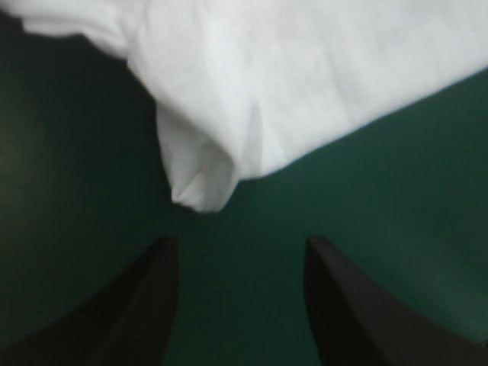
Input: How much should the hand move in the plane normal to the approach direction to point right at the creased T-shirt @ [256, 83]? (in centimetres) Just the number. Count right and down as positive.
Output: [0.5, -5.0]
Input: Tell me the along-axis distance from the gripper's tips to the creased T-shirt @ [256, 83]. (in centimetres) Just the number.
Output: 4.2
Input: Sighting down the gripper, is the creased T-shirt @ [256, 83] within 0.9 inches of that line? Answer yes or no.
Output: no
